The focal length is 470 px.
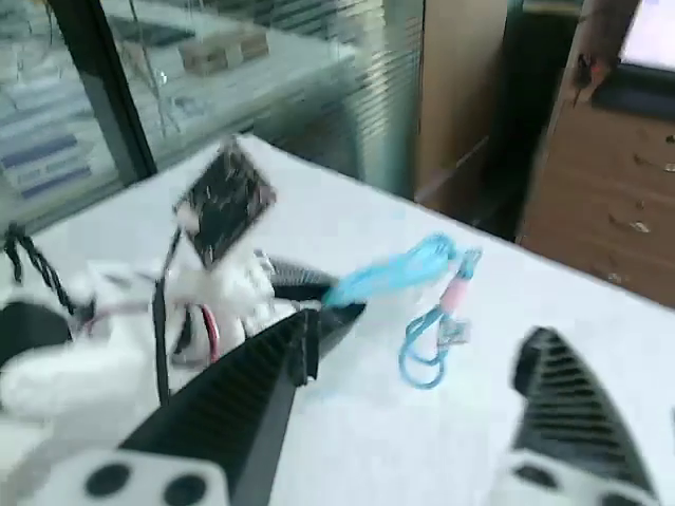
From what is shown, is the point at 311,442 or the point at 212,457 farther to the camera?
the point at 311,442

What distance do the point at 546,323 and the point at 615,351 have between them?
0.067 meters

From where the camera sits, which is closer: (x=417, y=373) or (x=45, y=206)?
(x=417, y=373)

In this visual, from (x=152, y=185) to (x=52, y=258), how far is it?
181 mm

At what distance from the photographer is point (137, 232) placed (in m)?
0.646

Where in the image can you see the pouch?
(393,270)

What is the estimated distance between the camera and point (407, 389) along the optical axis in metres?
0.450

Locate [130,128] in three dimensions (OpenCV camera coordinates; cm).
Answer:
(-34.4, -20.7, 80.4)

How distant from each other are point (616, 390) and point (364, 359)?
9.28 inches

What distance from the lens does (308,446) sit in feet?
1.361

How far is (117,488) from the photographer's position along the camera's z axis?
70 mm

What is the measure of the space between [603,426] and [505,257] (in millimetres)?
516

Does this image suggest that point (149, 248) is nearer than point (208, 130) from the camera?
Yes

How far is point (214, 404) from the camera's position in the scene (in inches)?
3.71

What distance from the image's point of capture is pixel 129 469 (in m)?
0.074

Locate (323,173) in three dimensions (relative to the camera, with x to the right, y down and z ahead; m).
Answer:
(-0.021, -0.123, 0.738)

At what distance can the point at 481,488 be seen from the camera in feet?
1.254

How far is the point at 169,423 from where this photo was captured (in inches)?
3.46
